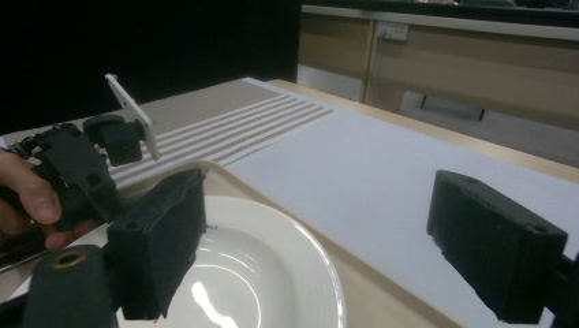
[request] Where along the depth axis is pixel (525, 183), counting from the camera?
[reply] 363 millimeters
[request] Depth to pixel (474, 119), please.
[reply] 2178 millimeters
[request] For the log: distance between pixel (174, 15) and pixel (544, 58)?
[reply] 1391 millimeters
